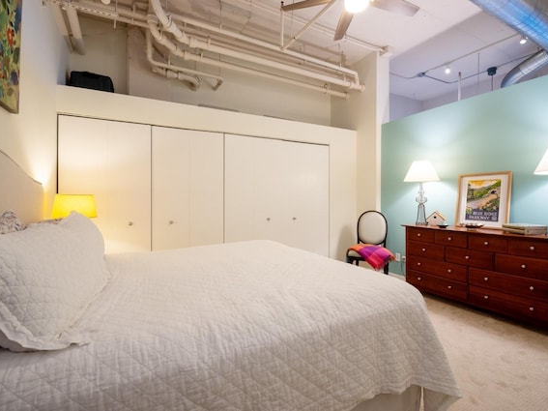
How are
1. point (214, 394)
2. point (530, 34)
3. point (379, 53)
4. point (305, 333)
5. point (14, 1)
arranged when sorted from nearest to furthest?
point (214, 394)
point (305, 333)
point (14, 1)
point (530, 34)
point (379, 53)

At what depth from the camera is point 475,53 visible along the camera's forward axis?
3.94 meters

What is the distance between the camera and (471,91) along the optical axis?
5.18m

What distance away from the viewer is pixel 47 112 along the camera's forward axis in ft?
7.44

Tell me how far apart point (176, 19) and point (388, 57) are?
9.74 ft

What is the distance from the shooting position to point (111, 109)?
2.73m

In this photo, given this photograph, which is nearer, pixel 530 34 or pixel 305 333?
pixel 305 333

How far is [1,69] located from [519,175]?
13.4 ft

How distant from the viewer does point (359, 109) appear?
4271 millimetres

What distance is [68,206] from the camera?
7.23 ft

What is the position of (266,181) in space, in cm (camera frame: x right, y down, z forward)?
(-11, -32, 362)

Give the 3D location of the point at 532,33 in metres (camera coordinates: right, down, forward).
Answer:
(2.56, -1.71, 2.71)

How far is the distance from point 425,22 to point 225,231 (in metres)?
3.46

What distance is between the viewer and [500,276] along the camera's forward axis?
8.05 ft

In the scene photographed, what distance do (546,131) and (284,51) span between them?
2.73m

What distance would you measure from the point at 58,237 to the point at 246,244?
148 cm

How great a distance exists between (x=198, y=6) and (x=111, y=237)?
107 inches

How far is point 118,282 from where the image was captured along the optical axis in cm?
138

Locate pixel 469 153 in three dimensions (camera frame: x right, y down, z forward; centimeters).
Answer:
(224, -60, 313)

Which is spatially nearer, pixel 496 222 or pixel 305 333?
pixel 305 333

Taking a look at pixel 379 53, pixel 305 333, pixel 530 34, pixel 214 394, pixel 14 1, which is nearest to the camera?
pixel 214 394

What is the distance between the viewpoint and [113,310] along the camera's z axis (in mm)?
1020
